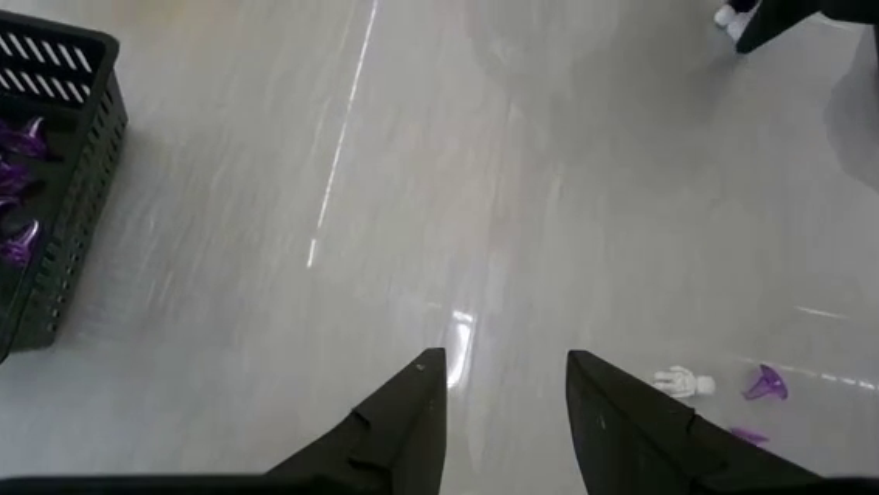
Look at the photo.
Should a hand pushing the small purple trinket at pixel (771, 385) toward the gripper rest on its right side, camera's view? Yes
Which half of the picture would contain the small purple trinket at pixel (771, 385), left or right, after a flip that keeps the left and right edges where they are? Right
